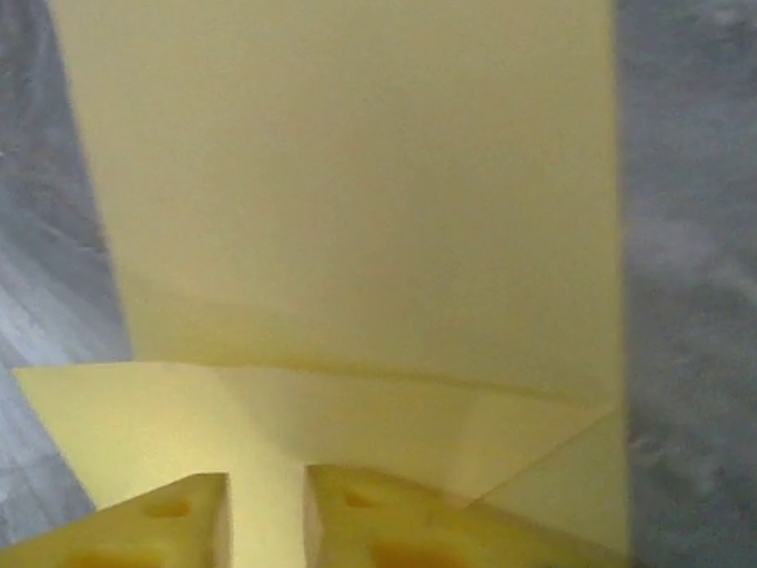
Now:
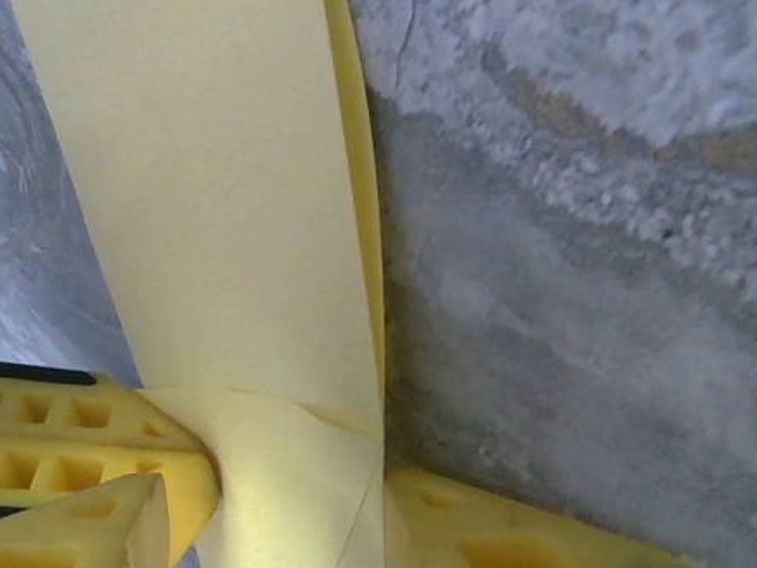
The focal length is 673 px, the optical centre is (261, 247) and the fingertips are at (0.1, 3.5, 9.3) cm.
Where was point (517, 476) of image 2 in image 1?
[691, 482]
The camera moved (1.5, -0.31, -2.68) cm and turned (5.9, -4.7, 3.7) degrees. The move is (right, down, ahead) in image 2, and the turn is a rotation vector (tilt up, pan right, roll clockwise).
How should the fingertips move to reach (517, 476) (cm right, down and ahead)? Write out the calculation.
Same point in image 1: (691, 482)
Lens distortion: small
Without the rotation = (691, 482) rotated by (-5.9, 4.7, -3.7) degrees = (813, 547)
Disparity in x = 813 − 517 = 296 px
Pixels from centre = 813 − 261 = 552 px
Depth = (focal length × move right − pixels from centre × move ahead) ÷ disparity = (673 × 1.5 − 552 × (-2.68)) ÷ 296 = (1009.5 − (-1479.36)) ÷ 296 = 2488.86 ÷ 296 = 8.4 cm
Right of the camera = (x − centre x) × depth ÷ focal length = (517 − 261) × 8.4 ÷ 673 = 3.2 cm
Down from the camera = (y − centre y) × depth ÷ focal length = (476 − 247) × 8.4 ÷ 673 = 2.9 cm
Offset = (right, down, depth) − fingertips = (3.2, 2.9, 8.4) − (0.1, 3.5, 9.3) = (3.1, -0.6, -0.9) cm
Would closing now pinch that exact spot? maybe
